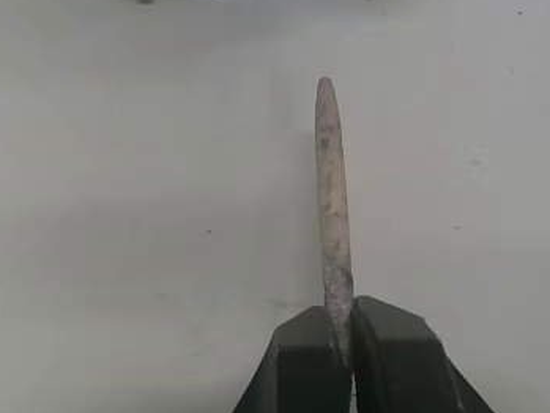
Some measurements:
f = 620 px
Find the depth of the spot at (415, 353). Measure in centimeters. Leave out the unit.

7.5

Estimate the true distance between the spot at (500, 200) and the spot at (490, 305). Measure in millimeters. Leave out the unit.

21

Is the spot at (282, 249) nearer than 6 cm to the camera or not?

Nope

